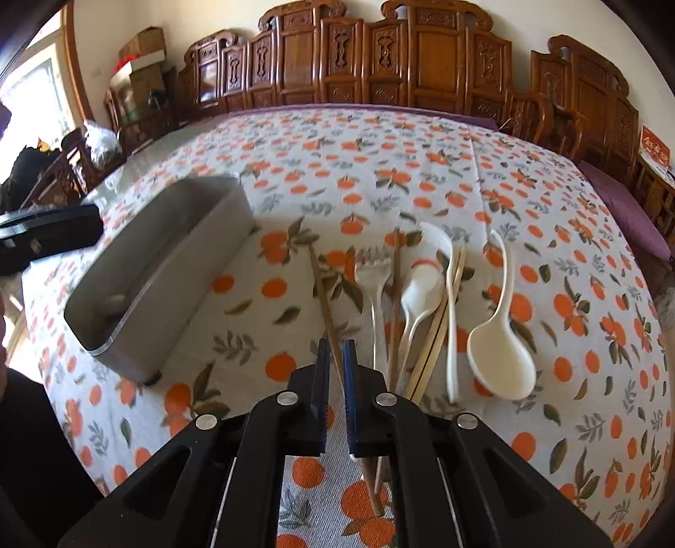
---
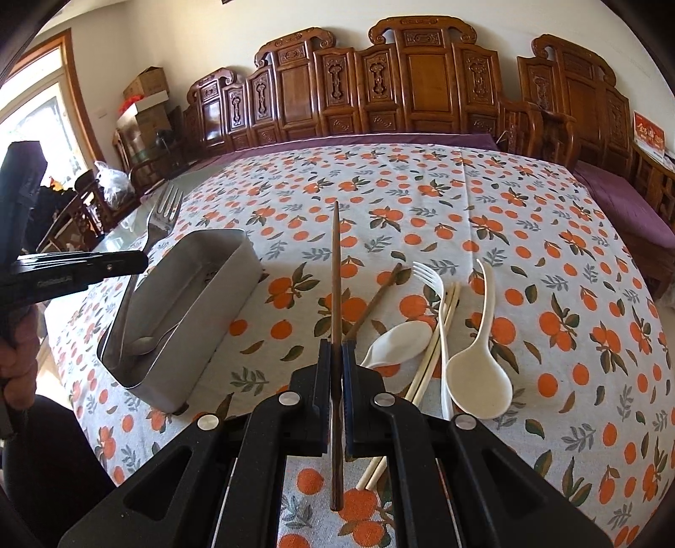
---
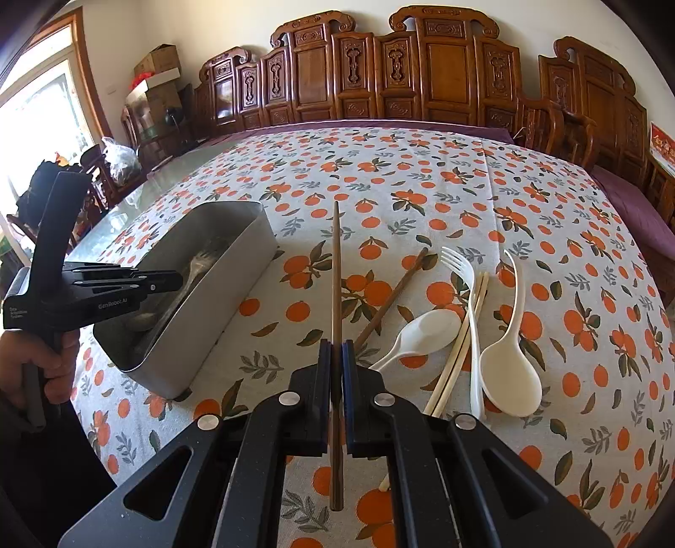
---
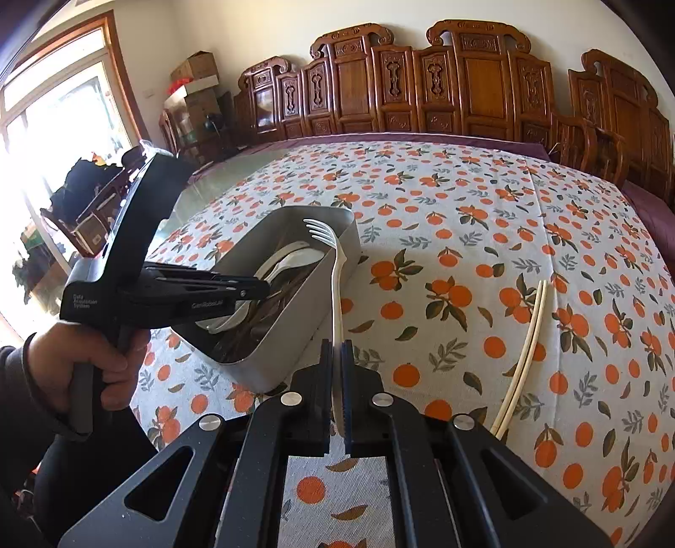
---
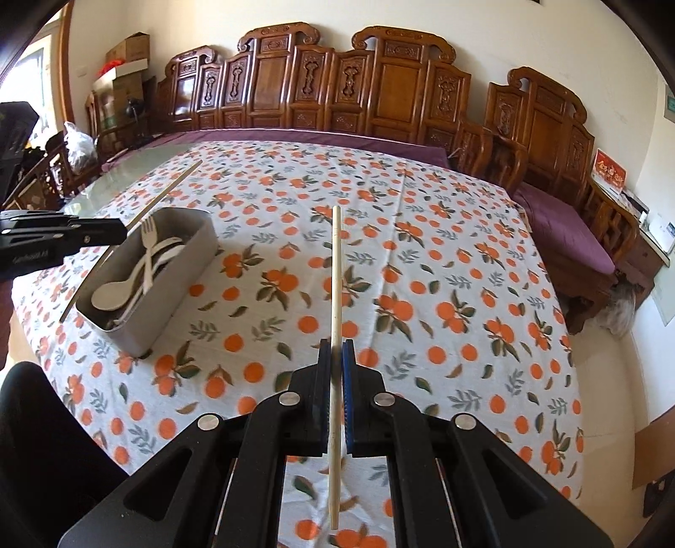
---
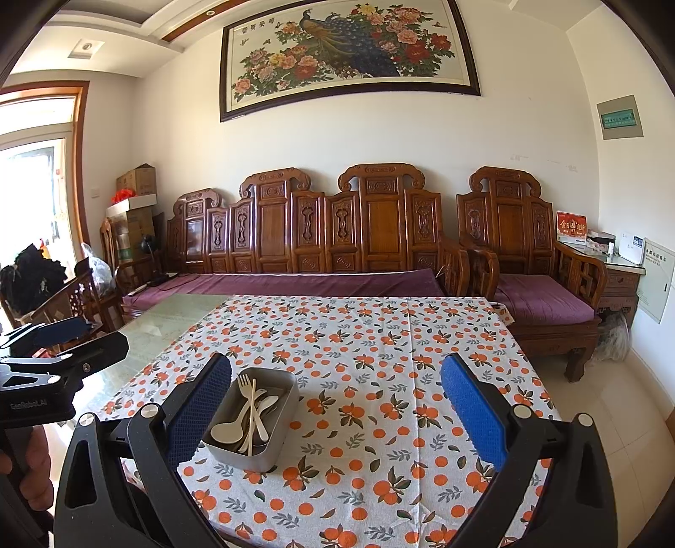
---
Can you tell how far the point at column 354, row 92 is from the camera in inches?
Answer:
51 inches
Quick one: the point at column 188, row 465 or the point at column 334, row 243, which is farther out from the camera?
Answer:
the point at column 334, row 243
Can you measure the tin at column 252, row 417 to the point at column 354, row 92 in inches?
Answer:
68 inches
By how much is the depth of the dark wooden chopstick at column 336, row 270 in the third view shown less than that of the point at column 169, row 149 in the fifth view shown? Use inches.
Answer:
22 inches
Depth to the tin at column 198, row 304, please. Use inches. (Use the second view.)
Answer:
8 inches
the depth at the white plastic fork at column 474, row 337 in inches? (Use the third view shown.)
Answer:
6 inches
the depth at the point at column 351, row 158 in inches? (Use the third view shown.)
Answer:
17 inches
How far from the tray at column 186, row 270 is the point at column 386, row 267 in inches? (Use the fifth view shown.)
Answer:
10 inches
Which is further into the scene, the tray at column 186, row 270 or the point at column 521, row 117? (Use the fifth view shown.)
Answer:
the point at column 521, row 117
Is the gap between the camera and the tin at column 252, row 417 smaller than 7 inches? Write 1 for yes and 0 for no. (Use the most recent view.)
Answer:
0
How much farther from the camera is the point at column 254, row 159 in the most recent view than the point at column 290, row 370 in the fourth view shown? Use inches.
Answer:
54 inches
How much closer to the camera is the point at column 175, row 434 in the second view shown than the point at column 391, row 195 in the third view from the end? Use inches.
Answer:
9 inches
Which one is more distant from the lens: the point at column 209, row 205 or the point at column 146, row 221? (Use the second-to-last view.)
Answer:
the point at column 209, row 205
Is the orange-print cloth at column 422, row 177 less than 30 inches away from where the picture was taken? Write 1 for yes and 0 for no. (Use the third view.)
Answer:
1
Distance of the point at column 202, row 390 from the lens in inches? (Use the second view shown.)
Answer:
8 inches
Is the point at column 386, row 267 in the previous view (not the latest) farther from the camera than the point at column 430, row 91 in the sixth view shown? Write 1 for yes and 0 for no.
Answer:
0
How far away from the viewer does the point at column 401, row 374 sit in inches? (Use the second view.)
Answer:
7 inches
